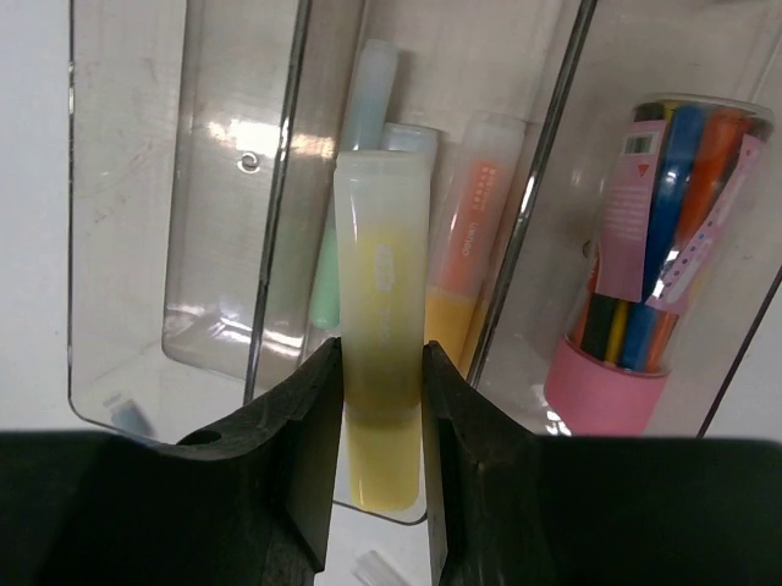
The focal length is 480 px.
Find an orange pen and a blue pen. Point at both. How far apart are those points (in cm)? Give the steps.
Orange pen: at (726, 125), depth ≈ 14.5 cm
Blue pen: at (688, 121), depth ≈ 14.9 cm
Offset in the image plane ≈ 1.0 cm
Depth offset = 14.9 - 14.5 = 0.4 cm
Total distance = sqrt(offset in the image plane^2 + depth offset^2) = sqrt(1.0^2 + 0.4^2) = 1.1 cm
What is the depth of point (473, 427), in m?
0.081
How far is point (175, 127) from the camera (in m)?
0.218
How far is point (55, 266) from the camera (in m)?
0.250
